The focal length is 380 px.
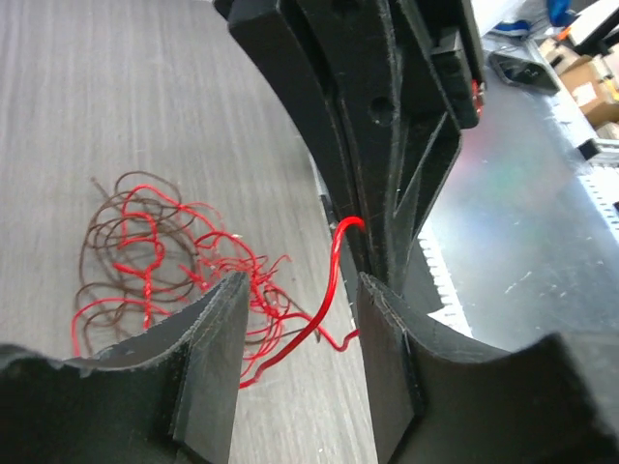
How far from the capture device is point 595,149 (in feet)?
2.027

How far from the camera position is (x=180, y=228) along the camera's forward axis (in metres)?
0.338

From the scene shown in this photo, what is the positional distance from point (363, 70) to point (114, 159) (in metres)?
0.306

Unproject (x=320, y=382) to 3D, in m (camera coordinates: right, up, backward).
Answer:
(0.009, -0.124, -0.318)

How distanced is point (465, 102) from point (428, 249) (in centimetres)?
29.1

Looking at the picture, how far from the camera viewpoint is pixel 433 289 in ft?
1.318

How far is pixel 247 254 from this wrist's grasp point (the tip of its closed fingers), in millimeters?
207

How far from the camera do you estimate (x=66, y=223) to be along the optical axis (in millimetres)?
306

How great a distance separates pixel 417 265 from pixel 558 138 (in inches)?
16.90

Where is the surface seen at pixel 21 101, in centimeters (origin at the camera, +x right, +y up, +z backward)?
(-26.4, 12.2, -34.4)

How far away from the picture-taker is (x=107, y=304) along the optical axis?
28.9 cm

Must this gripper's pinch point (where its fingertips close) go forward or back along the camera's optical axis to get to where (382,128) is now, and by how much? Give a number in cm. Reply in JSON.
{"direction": "back", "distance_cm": 2.3}

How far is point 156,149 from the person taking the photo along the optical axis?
36.9cm

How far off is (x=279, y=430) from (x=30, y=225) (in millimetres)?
252

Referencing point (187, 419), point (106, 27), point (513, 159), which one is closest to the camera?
point (187, 419)

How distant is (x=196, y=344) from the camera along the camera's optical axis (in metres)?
0.079

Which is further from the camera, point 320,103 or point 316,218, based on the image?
point 316,218

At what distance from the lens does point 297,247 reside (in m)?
0.371

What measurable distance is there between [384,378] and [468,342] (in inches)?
1.02

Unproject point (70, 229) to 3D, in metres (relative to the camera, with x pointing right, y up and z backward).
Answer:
(-0.195, 0.004, -0.306)

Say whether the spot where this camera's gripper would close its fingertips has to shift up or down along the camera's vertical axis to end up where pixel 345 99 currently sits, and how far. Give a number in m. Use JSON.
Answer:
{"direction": "up", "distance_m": 0.063}

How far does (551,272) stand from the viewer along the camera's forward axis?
0.477 meters

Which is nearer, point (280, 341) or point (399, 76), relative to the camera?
point (399, 76)

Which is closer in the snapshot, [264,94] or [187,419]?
[187,419]

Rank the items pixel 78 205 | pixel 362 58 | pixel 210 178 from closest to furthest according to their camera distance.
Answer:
pixel 362 58 < pixel 78 205 < pixel 210 178

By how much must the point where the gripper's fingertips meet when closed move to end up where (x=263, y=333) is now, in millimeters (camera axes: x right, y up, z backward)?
(-36, -65, -171)

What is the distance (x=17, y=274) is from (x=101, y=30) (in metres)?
0.291
